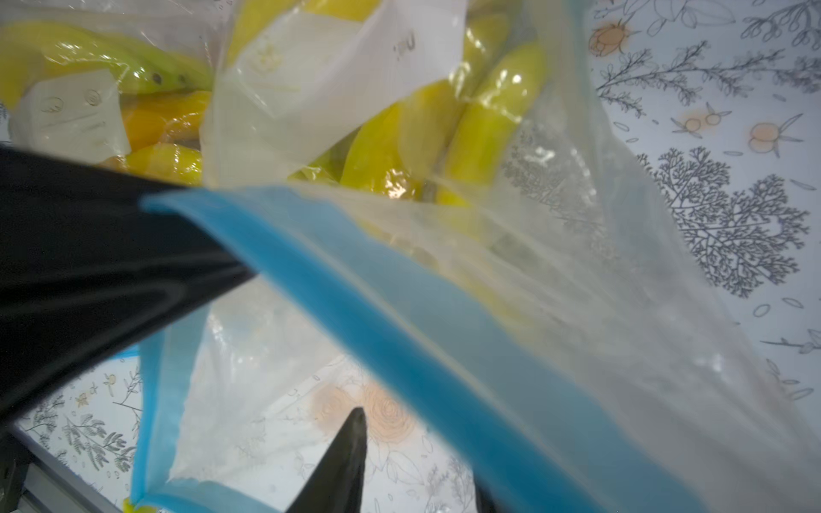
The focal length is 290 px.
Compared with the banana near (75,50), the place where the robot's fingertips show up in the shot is lower.
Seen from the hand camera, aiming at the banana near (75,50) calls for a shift up.
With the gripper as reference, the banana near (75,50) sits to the left.
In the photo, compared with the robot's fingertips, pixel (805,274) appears higher.
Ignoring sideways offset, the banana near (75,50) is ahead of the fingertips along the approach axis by 15 centimeters.
